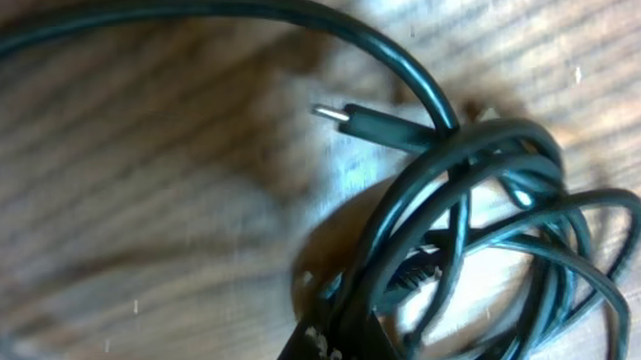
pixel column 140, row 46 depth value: 8.6 cm.
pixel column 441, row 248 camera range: 10.9 cm.
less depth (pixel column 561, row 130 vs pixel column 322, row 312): Pixel column 322, row 312.
